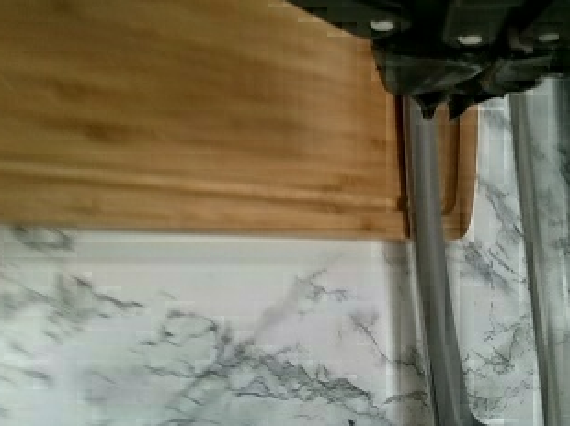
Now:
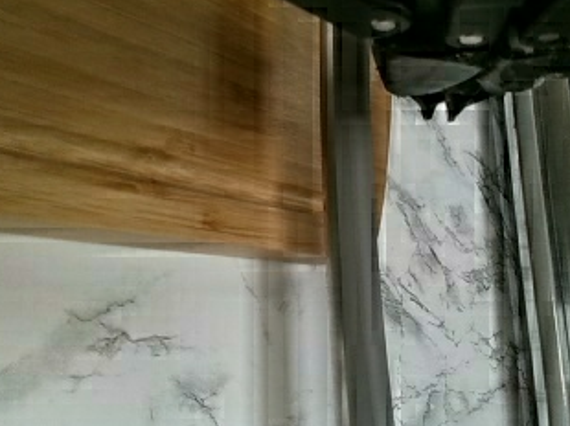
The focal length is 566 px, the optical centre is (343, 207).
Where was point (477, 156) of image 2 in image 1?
[558, 148]
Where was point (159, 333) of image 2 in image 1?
[340, 288]
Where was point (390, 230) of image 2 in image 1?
[480, 215]
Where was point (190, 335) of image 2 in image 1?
[356, 289]
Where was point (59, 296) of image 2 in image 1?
[290, 270]
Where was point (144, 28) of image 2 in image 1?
[322, 117]
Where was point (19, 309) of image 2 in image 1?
[273, 277]
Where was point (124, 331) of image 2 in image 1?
[322, 287]
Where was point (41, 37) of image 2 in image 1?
[276, 136]
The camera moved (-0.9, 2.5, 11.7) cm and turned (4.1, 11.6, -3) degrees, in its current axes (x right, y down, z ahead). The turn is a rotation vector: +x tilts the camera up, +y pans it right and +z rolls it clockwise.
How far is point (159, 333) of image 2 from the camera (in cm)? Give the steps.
Match in image 1: (340, 288)
Lens distortion: small
With the camera's turn undone = (340, 288) rotated by (-4.1, -11.6, 3) degrees = (217, 329)
Shift in x = 217 - 159 = 58 px
Pixels from centre = 217 - 343 = -126 px
Depth = (focal length × move right - pixels from centre × move ahead) / shift = (566 × (-0.9) - (-126) × 11.7) / 58 = (-509.4 - (-1474.2)) / 58 = 964.8 / 58 = 16.6 cm
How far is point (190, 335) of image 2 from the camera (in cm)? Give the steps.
Match in image 1: (356, 289)
Lens distortion: small
With the camera's turn undone = (356, 289) rotated by (-4.1, -11.6, 3) degrees = (234, 330)
Shift in x = 234 - 190 = 44 px
Pixels from centre = 234 - 343 = -109 px
Depth = (focal length × move right - pixels from centre × move ahead) / shift = (566 × (-0.9) - (-109) × 11.7) / 44 = (-509.4 - (-1275.3)) / 44 = 765.9 / 44 = 17.4 cm
